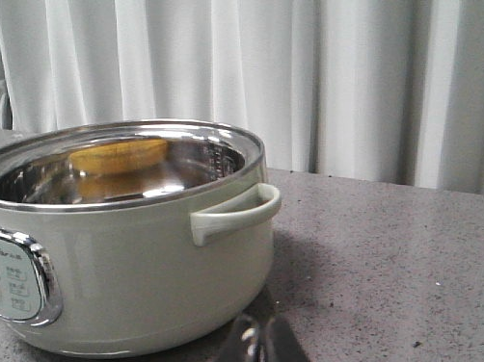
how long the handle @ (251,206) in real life 2.6 inches.
